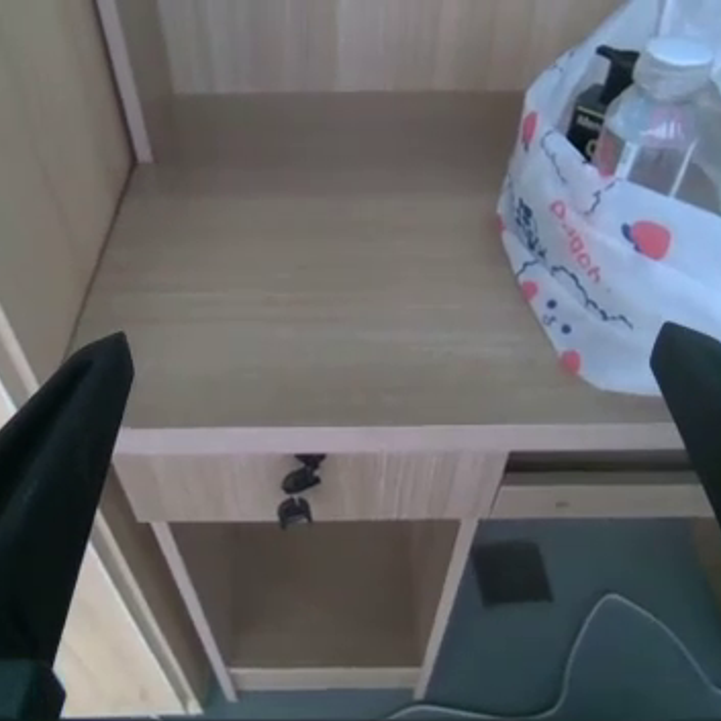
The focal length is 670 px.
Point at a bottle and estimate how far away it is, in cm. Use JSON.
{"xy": [650, 121], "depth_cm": 38.3}
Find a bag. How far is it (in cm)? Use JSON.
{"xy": [628, 258], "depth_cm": 42.1}
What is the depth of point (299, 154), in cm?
63.7
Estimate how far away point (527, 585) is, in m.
1.076
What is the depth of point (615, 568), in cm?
109.5
